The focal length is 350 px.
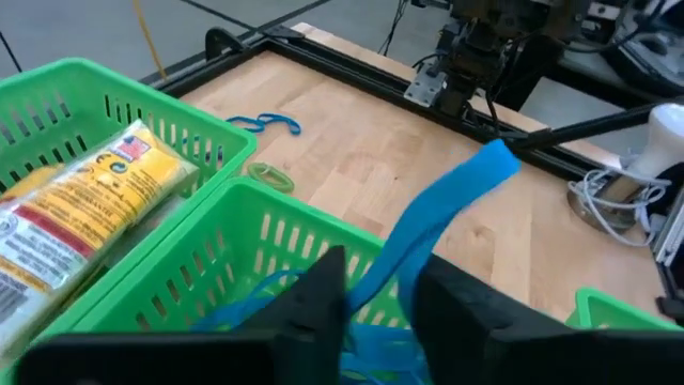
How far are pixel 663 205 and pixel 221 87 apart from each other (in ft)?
2.322

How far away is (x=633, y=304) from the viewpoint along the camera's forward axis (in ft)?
1.383

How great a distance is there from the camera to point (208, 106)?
501mm

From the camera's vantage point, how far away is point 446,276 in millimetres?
81

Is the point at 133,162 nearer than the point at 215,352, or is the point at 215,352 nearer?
the point at 215,352

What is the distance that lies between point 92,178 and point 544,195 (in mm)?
577

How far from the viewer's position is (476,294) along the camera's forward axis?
71mm

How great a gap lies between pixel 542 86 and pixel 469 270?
2.467 feet

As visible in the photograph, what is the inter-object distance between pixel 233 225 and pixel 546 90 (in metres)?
1.013

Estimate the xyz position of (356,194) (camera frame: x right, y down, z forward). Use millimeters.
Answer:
(15, -2, 447)

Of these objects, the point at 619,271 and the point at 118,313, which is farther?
the point at 619,271

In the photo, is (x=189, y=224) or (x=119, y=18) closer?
(x=189, y=224)

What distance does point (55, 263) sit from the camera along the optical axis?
0.351ft

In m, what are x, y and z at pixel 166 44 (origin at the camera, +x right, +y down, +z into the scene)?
(-1.147, -0.973, 2.205)

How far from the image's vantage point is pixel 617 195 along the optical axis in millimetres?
499

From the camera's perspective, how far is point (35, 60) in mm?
1815

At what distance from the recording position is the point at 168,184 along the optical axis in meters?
0.148
